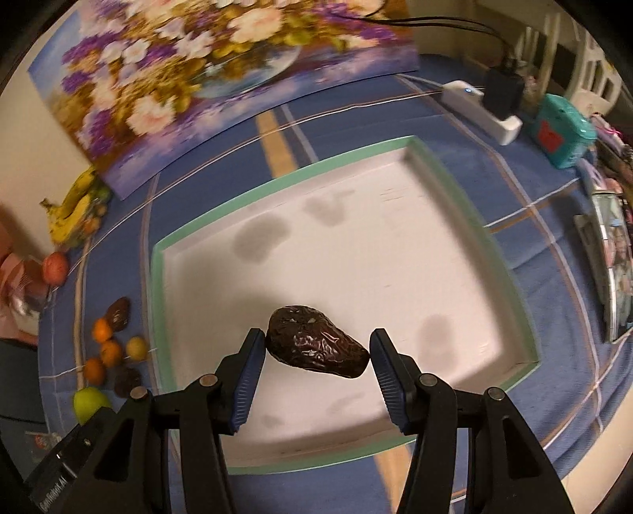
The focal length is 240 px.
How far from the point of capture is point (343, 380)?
0.17 metres

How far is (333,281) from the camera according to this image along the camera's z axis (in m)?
0.20

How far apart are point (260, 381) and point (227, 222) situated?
157 mm

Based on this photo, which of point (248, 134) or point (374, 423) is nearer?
point (374, 423)

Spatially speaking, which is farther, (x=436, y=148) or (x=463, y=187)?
(x=436, y=148)

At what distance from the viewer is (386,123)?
24.9 centimetres

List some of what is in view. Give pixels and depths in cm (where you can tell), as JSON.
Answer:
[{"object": "dark wrinkled avocado", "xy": [313, 344], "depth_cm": 11.5}, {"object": "tray", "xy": [356, 257], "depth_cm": 20.0}, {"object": "teal box", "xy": [562, 135]}, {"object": "white power strip", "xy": [479, 107], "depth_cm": 20.4}]

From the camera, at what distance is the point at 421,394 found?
0.07m

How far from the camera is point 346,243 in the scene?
20.7 cm

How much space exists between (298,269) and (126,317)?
0.758 ft

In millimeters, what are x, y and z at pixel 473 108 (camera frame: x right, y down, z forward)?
(207, -214, 213)

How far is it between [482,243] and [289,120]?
0.922ft

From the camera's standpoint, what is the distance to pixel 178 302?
226mm

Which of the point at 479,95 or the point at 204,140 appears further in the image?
the point at 204,140

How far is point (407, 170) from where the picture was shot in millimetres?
219

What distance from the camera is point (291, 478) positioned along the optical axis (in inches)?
5.83

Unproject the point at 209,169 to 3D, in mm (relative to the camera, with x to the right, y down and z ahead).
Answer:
(-143, -138, 286)

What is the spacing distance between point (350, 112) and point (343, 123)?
3.0cm
